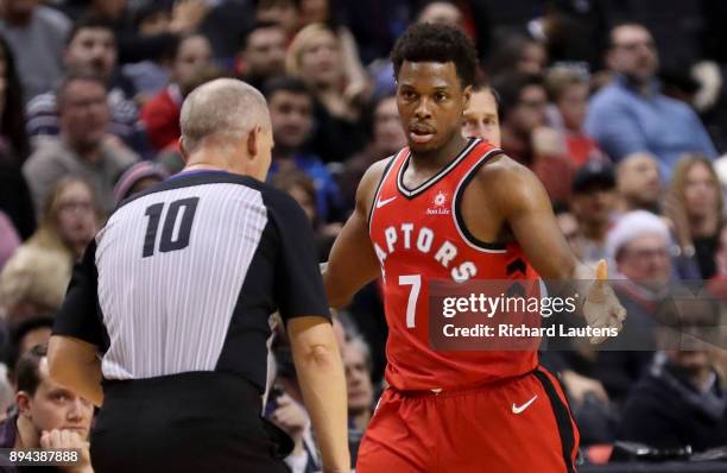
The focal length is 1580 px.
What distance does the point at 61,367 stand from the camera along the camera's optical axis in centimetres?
477

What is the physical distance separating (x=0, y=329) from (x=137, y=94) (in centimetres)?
404

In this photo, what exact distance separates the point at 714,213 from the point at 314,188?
3148 millimetres

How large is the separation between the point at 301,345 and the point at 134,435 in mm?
536

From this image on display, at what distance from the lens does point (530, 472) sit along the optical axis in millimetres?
5195

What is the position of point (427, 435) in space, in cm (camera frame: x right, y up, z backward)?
(21, -66, -523)

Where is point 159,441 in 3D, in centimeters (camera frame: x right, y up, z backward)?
(-56, -56, -432)

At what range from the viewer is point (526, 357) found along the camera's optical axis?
17.4ft

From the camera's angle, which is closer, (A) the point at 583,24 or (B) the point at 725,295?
(B) the point at 725,295

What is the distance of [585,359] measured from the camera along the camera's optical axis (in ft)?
29.3

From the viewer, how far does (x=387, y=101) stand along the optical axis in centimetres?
1024

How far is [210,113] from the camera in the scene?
466 centimetres

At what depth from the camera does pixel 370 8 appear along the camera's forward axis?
13.5 m

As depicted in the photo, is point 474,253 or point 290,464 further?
point 290,464

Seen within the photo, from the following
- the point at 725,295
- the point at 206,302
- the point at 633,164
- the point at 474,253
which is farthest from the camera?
the point at 633,164

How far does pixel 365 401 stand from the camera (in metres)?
7.50

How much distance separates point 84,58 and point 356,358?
409 cm

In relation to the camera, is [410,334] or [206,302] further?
[410,334]

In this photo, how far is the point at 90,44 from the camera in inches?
424

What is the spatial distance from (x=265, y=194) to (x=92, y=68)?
6.35 m

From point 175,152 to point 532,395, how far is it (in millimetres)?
4401

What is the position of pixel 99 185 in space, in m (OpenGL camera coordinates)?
(-1.57, 0.30, -9.39)

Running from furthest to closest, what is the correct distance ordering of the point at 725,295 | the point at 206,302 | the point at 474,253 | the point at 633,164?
the point at 633,164
the point at 725,295
the point at 474,253
the point at 206,302
